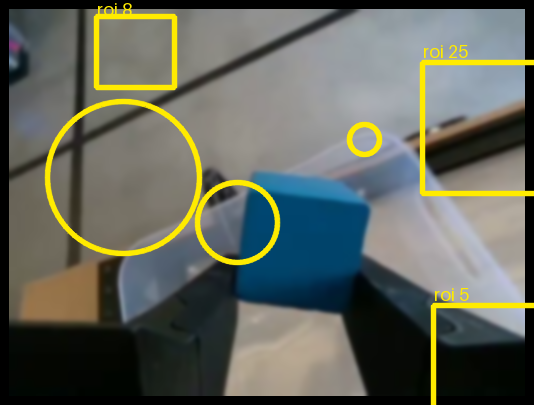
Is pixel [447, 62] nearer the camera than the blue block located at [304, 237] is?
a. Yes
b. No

b.

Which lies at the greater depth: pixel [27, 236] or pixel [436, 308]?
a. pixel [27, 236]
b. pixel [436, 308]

a.

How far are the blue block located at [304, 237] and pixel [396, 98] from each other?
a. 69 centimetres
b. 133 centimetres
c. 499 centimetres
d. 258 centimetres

b.

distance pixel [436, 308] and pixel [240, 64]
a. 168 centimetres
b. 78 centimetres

a.

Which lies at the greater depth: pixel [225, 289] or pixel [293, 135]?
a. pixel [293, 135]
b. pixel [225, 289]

a.

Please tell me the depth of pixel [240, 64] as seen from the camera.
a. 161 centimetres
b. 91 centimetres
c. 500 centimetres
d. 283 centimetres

a.

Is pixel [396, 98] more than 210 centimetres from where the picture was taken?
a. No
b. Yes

a.

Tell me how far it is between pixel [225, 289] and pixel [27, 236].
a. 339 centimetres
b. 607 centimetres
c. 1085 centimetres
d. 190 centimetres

d.

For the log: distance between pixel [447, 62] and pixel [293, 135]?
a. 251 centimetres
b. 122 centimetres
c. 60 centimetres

c.

